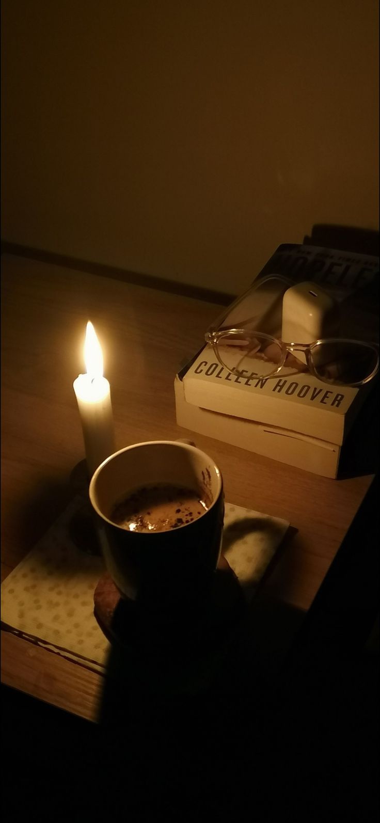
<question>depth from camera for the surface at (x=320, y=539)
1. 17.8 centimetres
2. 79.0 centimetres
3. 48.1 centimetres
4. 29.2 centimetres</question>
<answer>2</answer>
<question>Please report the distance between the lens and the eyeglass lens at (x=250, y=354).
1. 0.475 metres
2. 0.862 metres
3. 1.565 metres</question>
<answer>2</answer>
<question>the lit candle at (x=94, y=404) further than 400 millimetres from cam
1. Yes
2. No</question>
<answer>1</answer>
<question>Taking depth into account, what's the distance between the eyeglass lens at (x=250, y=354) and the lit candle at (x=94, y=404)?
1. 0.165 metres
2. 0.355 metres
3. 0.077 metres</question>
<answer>1</answer>
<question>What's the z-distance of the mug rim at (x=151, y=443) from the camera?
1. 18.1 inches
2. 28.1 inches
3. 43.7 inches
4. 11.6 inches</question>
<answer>2</answer>
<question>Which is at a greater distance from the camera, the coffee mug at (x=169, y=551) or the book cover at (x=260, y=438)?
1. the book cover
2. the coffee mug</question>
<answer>1</answer>
